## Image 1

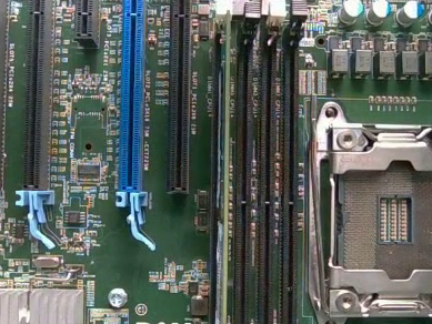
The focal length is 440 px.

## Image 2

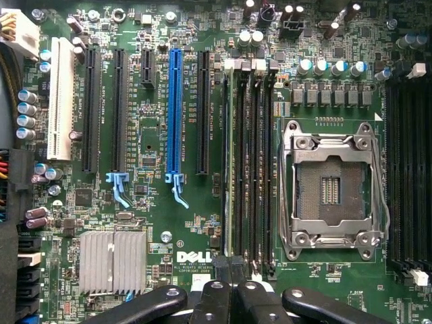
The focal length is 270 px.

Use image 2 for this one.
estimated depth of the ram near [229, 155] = 173 millimetres
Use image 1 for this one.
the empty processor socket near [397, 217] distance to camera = 196 millimetres
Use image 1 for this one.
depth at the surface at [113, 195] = 191 millimetres
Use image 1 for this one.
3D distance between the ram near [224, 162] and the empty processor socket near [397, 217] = 81 millimetres
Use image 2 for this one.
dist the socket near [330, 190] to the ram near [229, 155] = 84 millimetres
